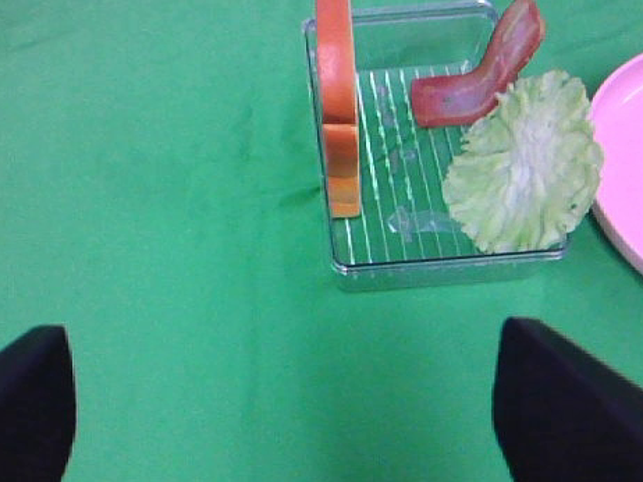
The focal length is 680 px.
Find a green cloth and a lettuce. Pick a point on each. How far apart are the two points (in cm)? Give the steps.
Green cloth: pixel (91, 156), depth ≈ 47.8 cm
Lettuce: pixel (521, 185), depth ≈ 42.2 cm
Gap across the image ≈ 28.0 cm
Depth gap = 47.8 - 42.2 = 5.6 cm
Straight-line distance = sqrt(gap across the image^2 + depth gap^2) = sqrt(28.0^2 + 5.6^2) = 28.6 cm
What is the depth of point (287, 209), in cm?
45.4
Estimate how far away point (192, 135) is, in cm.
48.6
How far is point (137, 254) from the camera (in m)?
0.440
